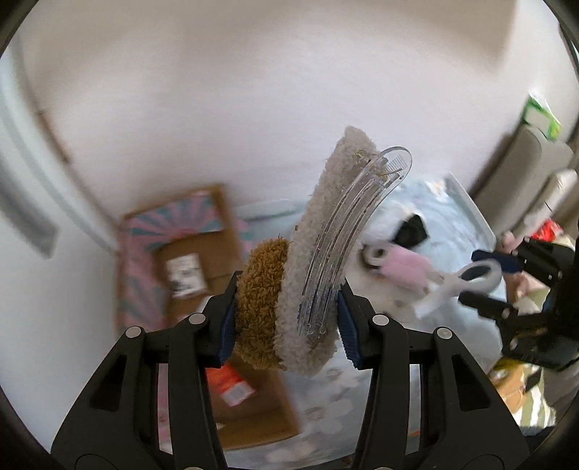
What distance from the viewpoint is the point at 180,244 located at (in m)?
0.39

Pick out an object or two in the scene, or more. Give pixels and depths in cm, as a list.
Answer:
- fuzzy hair clip [317,253]: 9.8 cm
- pink box [203,268]: 36.9 cm

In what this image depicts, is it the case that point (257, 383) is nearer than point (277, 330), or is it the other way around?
point (277, 330)

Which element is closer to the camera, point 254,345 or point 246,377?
point 254,345

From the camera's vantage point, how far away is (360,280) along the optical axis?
35.4 cm

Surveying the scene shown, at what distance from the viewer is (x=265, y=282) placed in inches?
3.98

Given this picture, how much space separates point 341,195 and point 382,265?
0.931 ft

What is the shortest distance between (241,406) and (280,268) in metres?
0.28

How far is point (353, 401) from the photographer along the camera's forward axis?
0.25 meters

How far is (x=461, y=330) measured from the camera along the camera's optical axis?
29.0 cm

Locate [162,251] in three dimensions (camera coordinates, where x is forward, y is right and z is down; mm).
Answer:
(376, -242, 32)

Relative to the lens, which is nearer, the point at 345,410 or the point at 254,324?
the point at 254,324

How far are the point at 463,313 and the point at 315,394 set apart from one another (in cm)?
30.3

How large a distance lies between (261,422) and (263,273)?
0.28m

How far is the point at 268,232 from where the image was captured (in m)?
0.42

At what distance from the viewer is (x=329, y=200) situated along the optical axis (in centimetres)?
9.7

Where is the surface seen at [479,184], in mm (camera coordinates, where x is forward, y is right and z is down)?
(476, 567, -152)

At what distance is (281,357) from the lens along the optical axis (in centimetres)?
9.5
